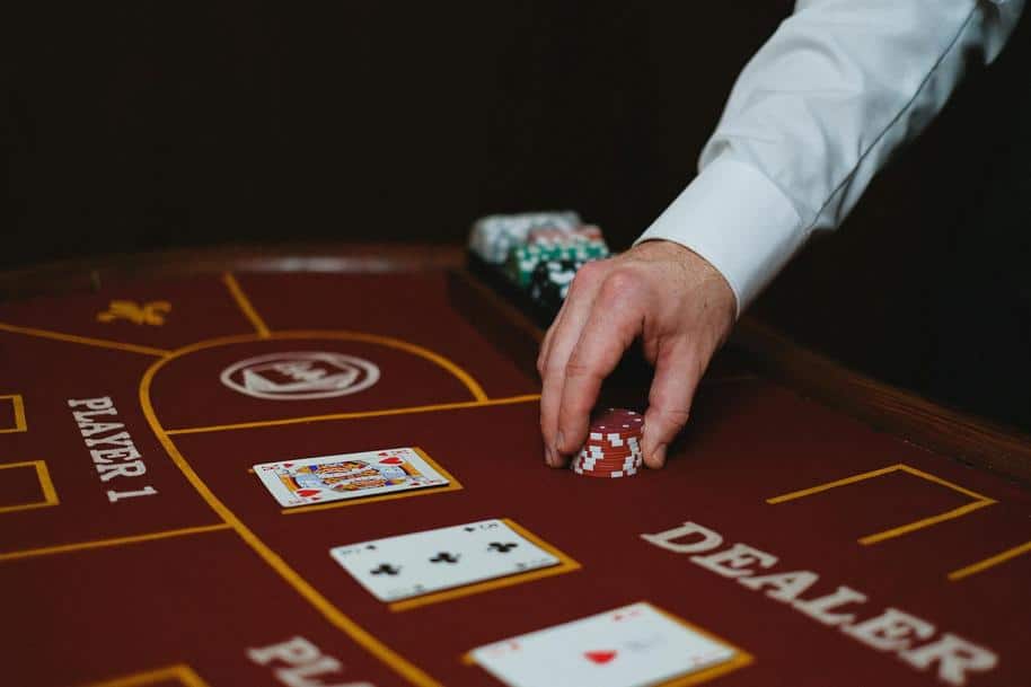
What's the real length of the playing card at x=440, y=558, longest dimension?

3.4 inches

